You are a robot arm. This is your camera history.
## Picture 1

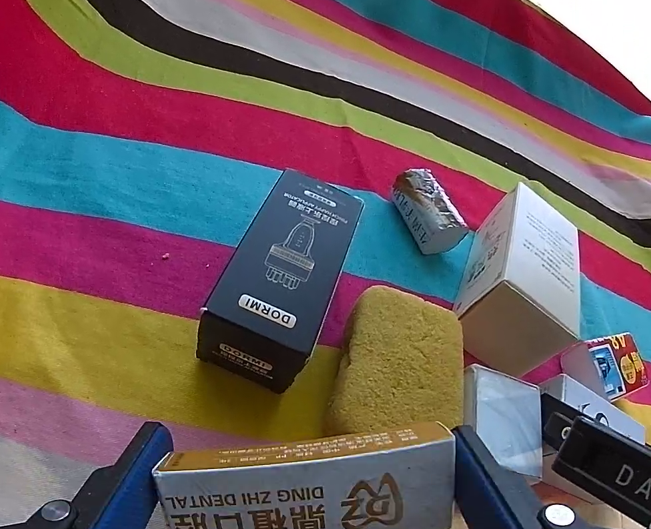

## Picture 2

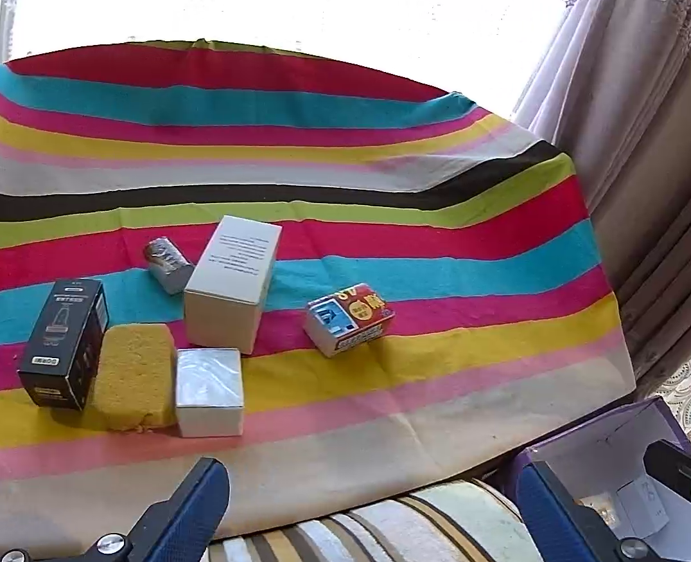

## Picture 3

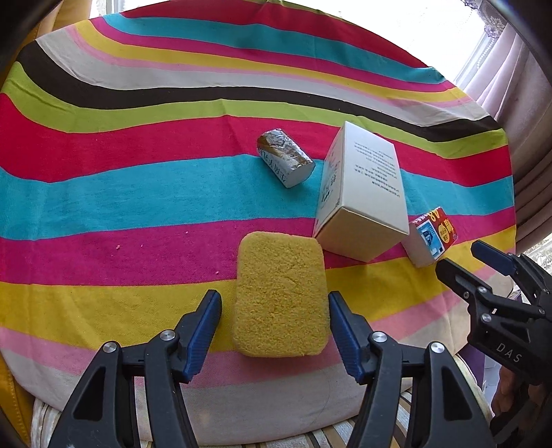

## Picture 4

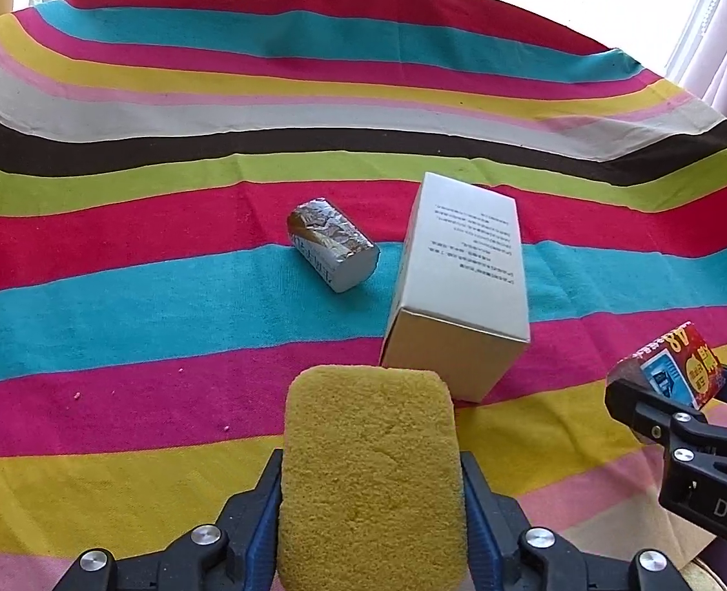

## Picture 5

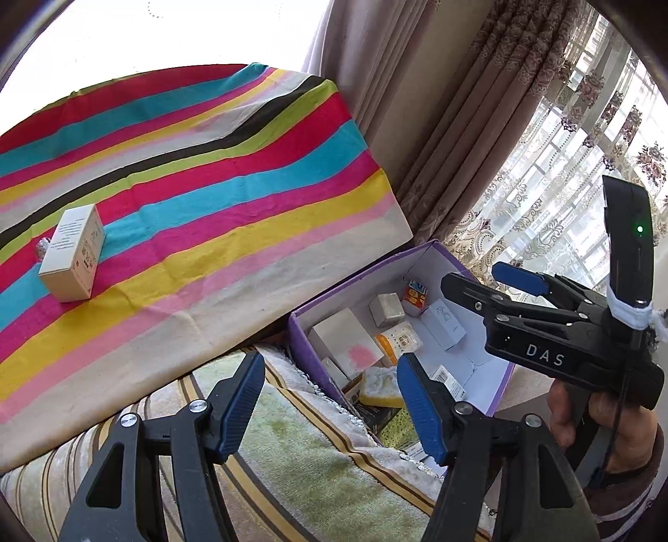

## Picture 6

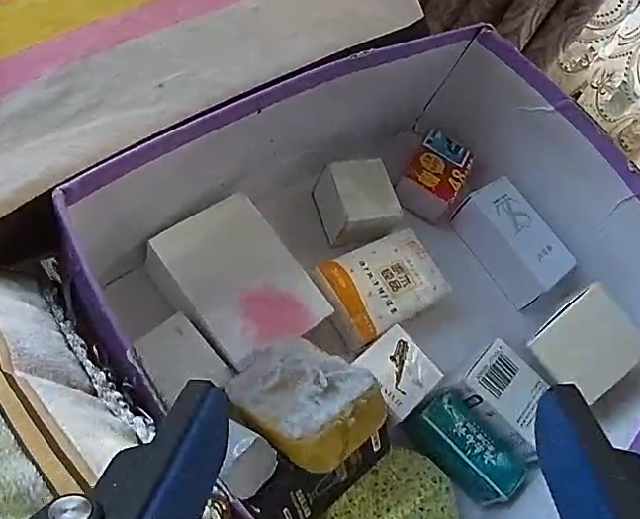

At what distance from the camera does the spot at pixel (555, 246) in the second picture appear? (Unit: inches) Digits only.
19.3
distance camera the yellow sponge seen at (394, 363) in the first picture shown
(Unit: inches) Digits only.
5.8
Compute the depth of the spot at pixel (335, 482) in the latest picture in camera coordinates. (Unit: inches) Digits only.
11.1
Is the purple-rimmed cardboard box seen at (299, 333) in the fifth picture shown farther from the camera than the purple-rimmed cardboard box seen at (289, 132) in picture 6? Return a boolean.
False
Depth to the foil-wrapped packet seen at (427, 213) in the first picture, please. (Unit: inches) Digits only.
8.7
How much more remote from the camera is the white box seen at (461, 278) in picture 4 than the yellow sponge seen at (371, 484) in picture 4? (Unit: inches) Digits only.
2.3
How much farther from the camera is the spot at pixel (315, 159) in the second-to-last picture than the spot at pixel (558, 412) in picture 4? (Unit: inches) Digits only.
9.5
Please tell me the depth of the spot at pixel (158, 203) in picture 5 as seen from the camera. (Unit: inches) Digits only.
10.9
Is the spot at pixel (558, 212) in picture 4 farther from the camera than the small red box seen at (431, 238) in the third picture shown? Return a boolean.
True
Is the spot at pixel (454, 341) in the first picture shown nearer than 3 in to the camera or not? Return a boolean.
False
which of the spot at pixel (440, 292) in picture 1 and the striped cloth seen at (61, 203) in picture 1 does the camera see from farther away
spot at pixel (440, 292) in picture 1
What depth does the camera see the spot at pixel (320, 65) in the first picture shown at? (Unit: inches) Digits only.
13.5
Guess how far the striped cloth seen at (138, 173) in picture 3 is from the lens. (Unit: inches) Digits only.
5.9
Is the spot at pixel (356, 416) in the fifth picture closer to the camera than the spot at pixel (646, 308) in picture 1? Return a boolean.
True
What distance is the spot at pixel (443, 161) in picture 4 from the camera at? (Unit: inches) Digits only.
12.3
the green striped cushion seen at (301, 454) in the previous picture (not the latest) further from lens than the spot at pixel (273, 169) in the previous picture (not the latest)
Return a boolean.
False
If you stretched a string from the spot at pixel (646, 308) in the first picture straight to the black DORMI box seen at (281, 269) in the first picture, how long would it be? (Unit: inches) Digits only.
15.0
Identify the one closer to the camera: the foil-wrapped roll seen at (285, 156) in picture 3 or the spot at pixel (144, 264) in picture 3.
spot at pixel (144, 264) in picture 3
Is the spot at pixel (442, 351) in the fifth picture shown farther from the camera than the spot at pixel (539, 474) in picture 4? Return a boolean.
True
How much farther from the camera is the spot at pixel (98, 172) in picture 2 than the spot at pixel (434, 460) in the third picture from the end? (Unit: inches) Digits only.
12.4
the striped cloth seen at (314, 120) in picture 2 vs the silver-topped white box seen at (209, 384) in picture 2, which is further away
striped cloth
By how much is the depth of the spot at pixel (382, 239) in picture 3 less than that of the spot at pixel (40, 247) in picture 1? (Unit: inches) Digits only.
1.4
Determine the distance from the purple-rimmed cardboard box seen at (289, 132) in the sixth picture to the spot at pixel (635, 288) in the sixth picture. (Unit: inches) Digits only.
10.0
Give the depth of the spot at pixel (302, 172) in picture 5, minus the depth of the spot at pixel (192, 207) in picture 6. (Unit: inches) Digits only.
3.3
